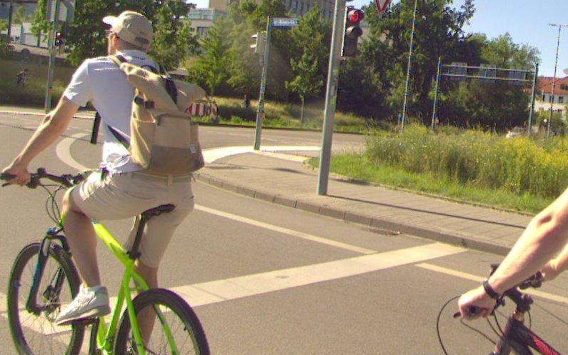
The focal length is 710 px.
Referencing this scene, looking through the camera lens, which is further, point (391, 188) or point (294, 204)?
point (391, 188)

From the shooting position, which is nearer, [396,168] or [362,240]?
[362,240]

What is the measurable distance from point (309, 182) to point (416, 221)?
3.86 metres

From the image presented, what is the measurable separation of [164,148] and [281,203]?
8.76 metres

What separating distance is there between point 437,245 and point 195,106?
682 centimetres

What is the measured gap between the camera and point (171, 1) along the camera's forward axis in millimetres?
55458

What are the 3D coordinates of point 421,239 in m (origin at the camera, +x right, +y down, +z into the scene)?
(1.96, 0.84, 9.82)

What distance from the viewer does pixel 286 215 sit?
1070 centimetres

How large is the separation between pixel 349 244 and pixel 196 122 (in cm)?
602

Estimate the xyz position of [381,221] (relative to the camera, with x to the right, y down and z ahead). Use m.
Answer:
(1.47, 0.62, 10.40)

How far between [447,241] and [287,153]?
10.1m

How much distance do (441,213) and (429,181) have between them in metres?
2.93

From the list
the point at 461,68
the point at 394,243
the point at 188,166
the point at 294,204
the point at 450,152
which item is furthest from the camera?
the point at 461,68

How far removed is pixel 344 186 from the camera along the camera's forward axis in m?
13.8

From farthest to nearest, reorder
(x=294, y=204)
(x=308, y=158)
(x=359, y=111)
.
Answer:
(x=359, y=111), (x=308, y=158), (x=294, y=204)

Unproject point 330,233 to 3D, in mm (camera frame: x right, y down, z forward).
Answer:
(656, 716, 9616)

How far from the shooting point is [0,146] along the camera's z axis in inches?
611

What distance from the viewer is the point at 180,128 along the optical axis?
3.01 metres

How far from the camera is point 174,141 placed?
118 inches

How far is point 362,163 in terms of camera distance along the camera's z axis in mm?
15785

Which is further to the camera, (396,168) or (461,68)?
(461,68)

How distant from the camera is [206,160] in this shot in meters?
3.09

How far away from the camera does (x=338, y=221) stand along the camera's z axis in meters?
10.6
